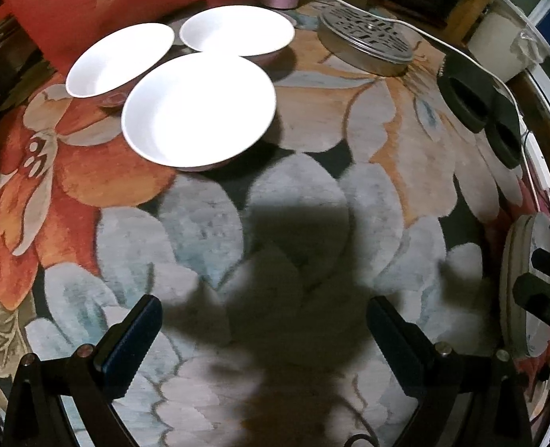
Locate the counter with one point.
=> No counter visible.
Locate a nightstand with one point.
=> Nightstand not visible.
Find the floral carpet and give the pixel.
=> [307, 209]
